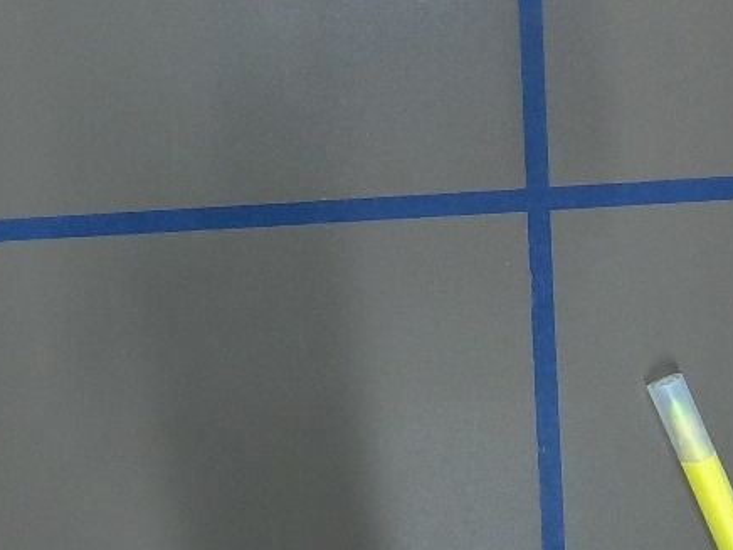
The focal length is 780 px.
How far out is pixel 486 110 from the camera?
1.104 ft

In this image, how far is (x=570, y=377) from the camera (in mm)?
337

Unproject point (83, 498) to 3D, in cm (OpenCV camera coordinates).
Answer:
(-13.0, 10.3, 35.7)

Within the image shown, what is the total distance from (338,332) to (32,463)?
0.15 m

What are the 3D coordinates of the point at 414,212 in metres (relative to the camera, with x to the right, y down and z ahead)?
(0.021, -0.027, 0.341)

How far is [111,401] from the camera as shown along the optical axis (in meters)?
0.35

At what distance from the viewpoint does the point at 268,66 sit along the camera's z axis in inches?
13.53

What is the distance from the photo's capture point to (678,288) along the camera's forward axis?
0.33 meters

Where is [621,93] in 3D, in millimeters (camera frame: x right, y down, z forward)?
(109, -78, 332)

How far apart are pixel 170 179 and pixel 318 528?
0.17 m

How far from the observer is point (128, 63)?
34.8cm

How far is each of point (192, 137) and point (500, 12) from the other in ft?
0.47

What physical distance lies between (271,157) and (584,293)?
5.89 inches

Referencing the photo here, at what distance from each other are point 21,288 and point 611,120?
0.896 feet

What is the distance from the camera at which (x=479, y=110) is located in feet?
1.10

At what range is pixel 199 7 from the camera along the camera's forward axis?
1.132 feet

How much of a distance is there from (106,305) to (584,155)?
0.728 ft

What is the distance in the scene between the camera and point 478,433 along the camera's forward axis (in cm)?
34.1
